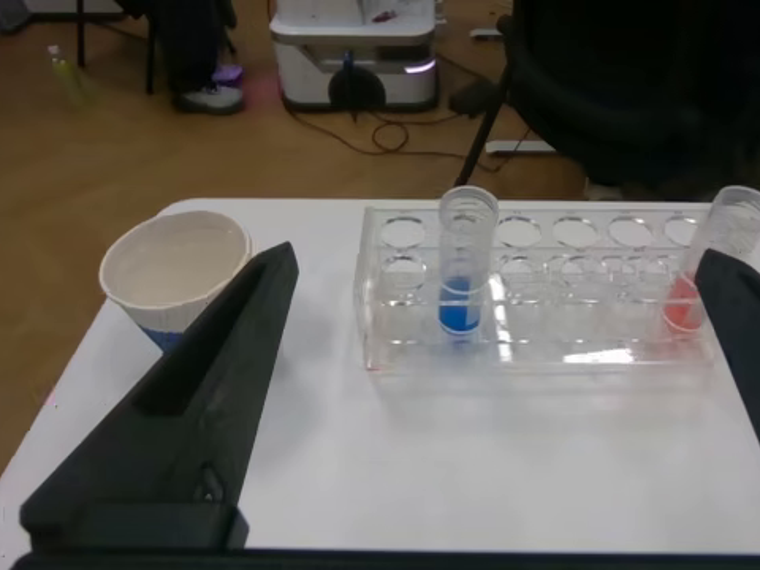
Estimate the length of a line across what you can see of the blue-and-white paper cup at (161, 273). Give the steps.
True span ≈ 7.8 cm
Opposite edges: (125, 313), (217, 213)
Span in the image = √((217 - 125)² + (313 - 213)²) = 136 px
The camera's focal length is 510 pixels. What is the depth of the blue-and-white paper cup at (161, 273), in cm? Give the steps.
Depth = focal length × true span / span in the image = 510 × 7.8 / 136 = 29.2 cm
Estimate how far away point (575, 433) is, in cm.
31.0
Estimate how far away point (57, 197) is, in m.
1.54
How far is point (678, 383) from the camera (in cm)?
33.4
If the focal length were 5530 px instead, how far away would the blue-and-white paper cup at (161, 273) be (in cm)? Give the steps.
Depth = focal length × true span / span in the image = 5530 × 7.8 / 136 = 317.2 cm
